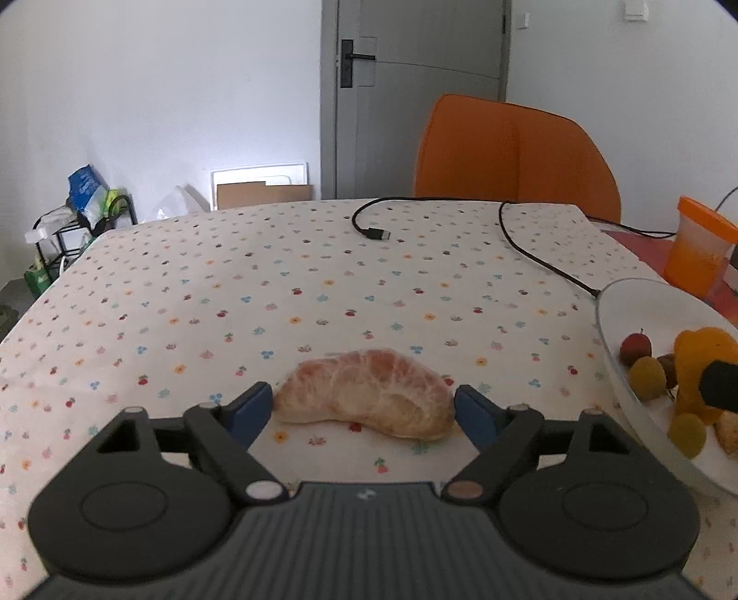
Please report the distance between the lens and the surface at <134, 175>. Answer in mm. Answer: ~1316 mm
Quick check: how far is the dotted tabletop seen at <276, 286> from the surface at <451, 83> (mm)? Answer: ~1534 mm
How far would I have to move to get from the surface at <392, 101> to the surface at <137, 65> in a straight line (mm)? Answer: ~1229 mm
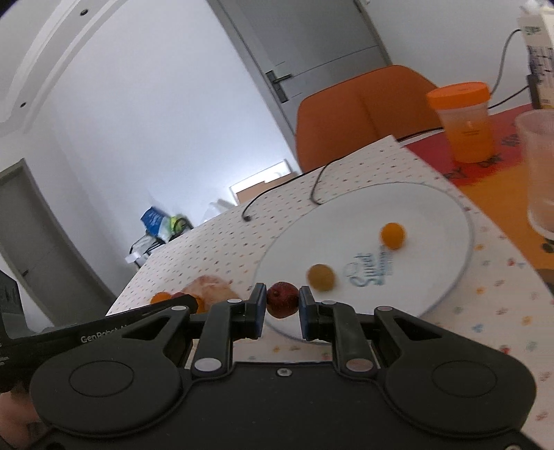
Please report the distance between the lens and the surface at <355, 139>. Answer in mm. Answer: ~672 mm
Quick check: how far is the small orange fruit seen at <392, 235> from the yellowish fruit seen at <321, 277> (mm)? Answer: ~78 mm
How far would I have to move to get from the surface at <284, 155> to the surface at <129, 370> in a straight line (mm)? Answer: ~1758 mm
